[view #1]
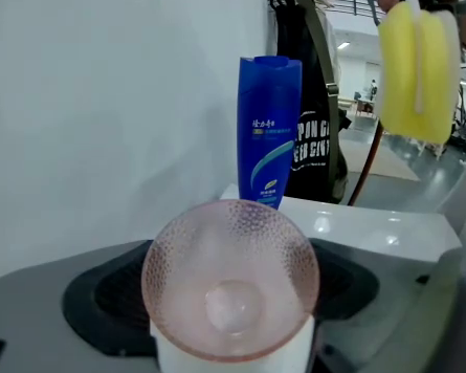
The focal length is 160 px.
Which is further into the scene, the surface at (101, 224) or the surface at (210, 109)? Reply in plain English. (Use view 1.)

The surface at (210, 109) is more distant.

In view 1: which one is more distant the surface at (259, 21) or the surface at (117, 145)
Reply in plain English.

the surface at (259, 21)

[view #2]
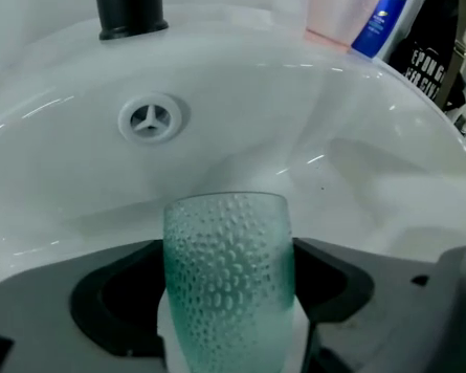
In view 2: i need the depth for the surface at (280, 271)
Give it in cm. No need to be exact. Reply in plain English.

9 cm.

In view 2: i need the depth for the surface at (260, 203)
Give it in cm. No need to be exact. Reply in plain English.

The depth is 9 cm.

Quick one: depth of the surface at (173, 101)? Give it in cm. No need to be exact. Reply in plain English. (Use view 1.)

That's 12 cm.

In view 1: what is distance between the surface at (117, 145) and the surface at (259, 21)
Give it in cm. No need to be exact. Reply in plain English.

That's roughly 37 cm.

